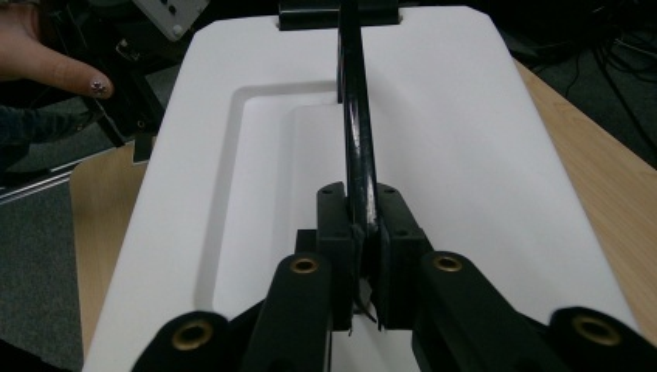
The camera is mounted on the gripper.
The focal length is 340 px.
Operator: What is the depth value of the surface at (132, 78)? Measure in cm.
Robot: 24.2 cm
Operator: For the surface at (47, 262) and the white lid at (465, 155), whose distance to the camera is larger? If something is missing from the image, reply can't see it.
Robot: the surface at (47, 262)
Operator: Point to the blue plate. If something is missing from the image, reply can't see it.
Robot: can't see it
